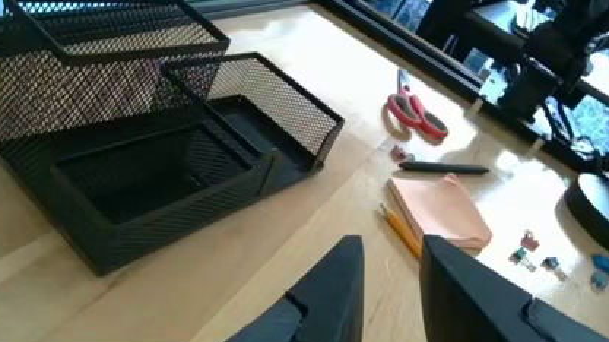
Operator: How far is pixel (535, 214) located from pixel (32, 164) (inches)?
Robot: 18.8
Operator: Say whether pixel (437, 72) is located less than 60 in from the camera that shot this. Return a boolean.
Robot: True
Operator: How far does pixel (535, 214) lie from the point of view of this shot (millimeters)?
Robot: 512
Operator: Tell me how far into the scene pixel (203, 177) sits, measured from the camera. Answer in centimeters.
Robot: 32.5
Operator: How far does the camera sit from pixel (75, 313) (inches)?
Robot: 8.8
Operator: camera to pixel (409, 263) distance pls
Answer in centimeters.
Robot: 35.5
